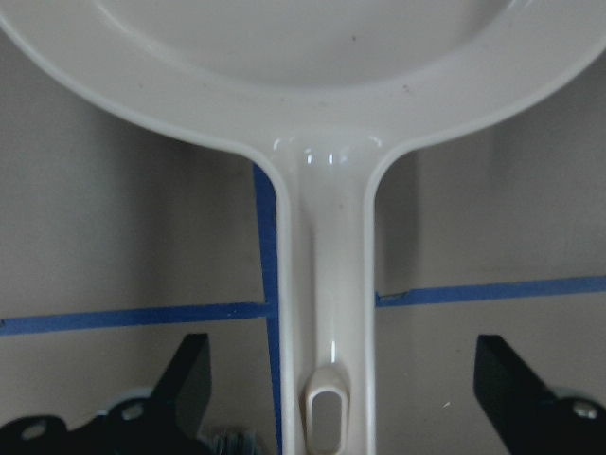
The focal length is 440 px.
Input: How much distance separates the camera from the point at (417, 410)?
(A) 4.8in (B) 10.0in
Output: B
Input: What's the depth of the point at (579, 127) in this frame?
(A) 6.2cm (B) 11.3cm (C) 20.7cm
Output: C
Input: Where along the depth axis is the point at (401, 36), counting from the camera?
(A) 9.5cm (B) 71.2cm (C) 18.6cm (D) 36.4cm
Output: C
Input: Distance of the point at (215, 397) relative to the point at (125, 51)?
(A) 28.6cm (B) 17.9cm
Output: B
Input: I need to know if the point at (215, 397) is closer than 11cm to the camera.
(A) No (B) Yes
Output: A
